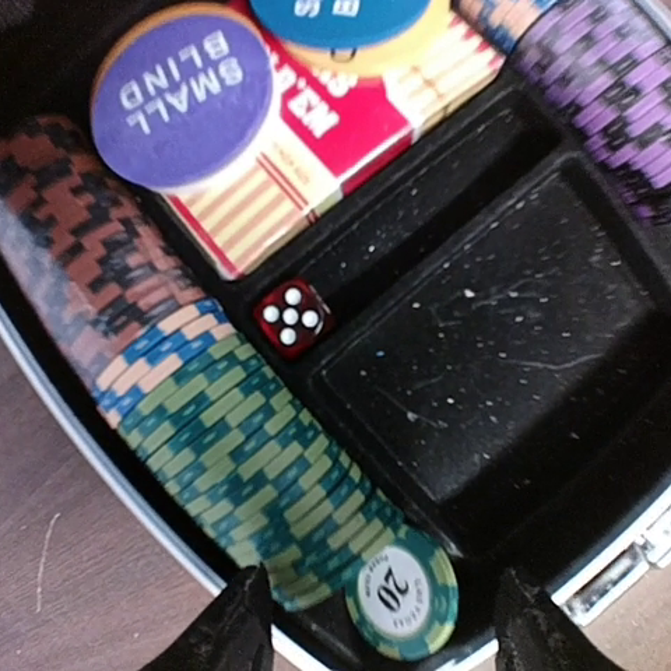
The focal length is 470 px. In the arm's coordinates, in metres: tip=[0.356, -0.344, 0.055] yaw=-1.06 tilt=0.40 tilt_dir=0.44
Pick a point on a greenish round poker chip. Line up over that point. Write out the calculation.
Greenish round poker chip: at (401, 600)
Spot straight below the gripper: (380, 549)
Gap right in the picture ~ 0.006 m
Gap up in the picture ~ -0.014 m
Picture right, in the arm's axes = (cos(yaw), sin(yaw)) = (cos(-1.06), sin(-1.06)) = (0.489, -0.872)
Picture up, in the arm's axes = (-sin(yaw), cos(yaw)) = (0.872, 0.489)
Move = gap right * picture right + gap up * picture up = 0.006 * (0.489, -0.872) + (-0.014) * (0.872, 0.489) = (-0.009, -0.012) m
Target = tip + move = (0.356, -0.344) + (-0.009, -0.012) = (0.347, -0.356) m
Distance to move = sqrt((-0.009)**2 + (-0.012)**2) = 0.015 m
Lined up to begin with (within 0.02 m)? 0.015 < 0.02, so yes
